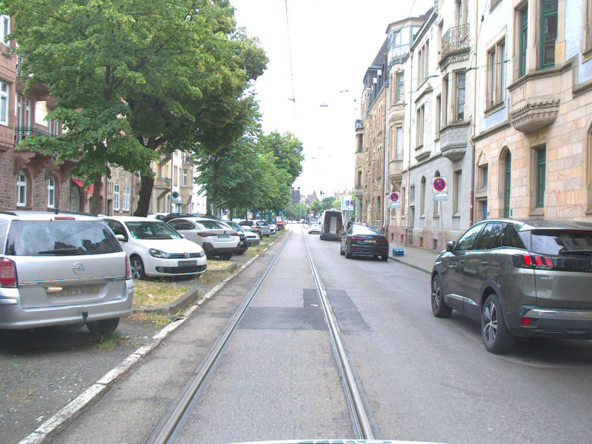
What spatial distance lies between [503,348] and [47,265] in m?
5.20

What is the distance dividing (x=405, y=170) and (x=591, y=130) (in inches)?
955

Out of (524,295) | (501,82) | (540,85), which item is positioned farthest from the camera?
(501,82)

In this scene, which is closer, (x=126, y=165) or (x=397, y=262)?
(x=126, y=165)

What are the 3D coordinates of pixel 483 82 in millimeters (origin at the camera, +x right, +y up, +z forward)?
(7172, 5087, 22648)

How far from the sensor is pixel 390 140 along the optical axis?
41.8 metres

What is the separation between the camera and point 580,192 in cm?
1460

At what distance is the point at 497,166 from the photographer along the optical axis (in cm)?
2078

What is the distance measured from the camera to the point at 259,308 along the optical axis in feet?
33.8

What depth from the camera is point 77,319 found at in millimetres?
6458

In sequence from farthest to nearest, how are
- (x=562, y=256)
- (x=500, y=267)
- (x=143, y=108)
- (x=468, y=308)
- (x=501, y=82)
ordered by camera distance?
1. (x=501, y=82)
2. (x=143, y=108)
3. (x=468, y=308)
4. (x=500, y=267)
5. (x=562, y=256)

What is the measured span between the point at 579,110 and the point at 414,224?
2081 cm

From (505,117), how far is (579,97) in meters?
5.37

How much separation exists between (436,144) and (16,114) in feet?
72.9

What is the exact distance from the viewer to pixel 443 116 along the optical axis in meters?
26.5

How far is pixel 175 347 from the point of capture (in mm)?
7052

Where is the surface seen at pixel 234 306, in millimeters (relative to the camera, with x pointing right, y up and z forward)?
(-1077, -1403, 10468)

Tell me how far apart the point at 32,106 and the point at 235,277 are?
24.1m

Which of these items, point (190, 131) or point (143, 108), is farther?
point (190, 131)

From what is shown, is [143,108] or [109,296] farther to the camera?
[143,108]

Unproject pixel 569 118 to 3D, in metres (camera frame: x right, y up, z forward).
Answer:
(7.07, 2.55, 15.25)

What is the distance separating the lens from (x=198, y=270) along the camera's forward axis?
14251 millimetres

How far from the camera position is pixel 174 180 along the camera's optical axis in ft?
240
